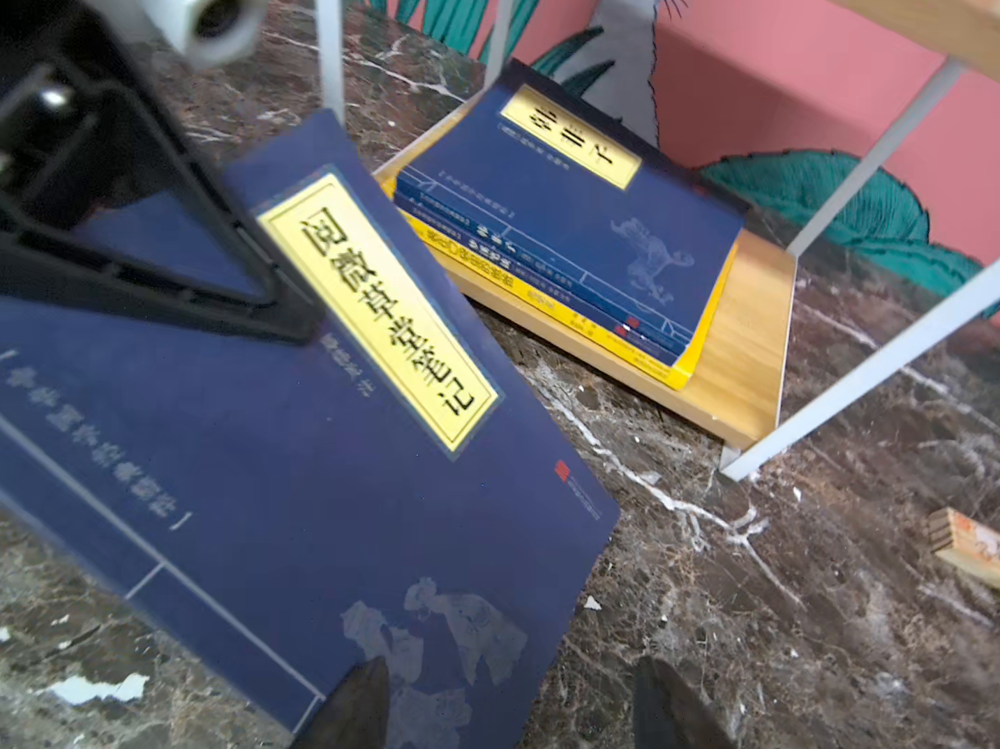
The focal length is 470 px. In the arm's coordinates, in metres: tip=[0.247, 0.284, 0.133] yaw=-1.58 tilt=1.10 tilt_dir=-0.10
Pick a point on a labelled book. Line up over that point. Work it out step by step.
Labelled book: at (278, 493)
Where the gripper would land: (460, 724)
Gap right in the image ≈ -0.058 m
Gap up in the image ≈ 0.046 m
Image right, in the arm's axes = (cos(yaw), sin(yaw)) = (cos(-1.58), sin(-1.58)) = (-0.009, -1.000)
Image up, in the arm's axes = (-sin(yaw), cos(yaw)) = (1.000, -0.009)
Move = gap right × image right + gap up × image up = -0.058 × (-0.009, -1.000) + 0.046 × (1.000, -0.009) = (0.047, 0.058) m
New position = tip + move = (0.247, 0.284) + (0.047, 0.058) = (0.294, 0.342) m
Distance to move = √(0.047² + 0.058²) = 0.075 m
Lined up before the move (within 0.02 m)? 0.075 ≥ 0.02, so no
